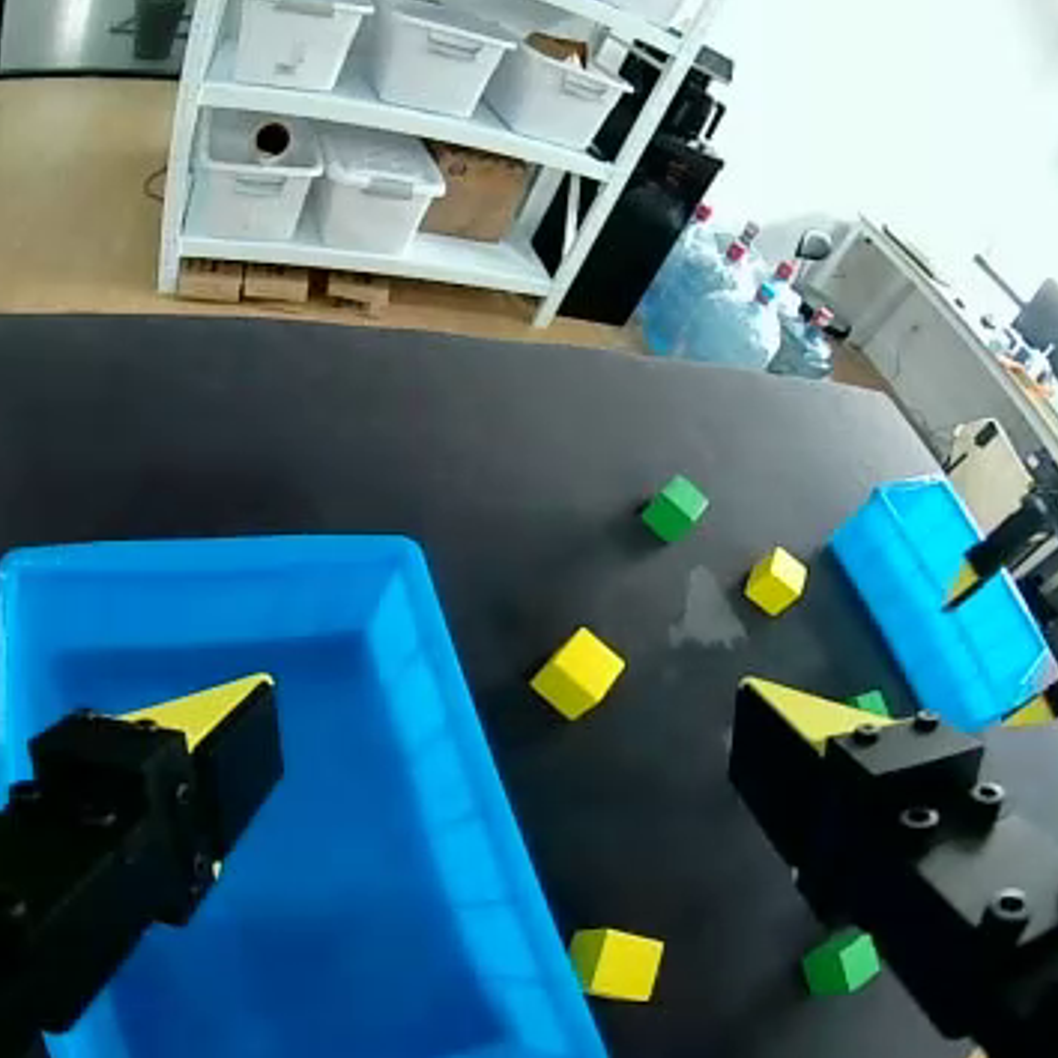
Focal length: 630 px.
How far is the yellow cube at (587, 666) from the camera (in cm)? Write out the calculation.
Real span: about 3.9 cm
Edge pixels: (553, 703), (606, 646)
Span in the image = sqrt((606 - 553)^2 + (703 - 646)^2) = 78 px
Distance from the camera = focal length * real span / span in the image = 630 * 3.9 / 78 = 31.5 cm
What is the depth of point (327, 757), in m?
0.242
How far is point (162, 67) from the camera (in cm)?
212.9
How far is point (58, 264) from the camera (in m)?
1.302
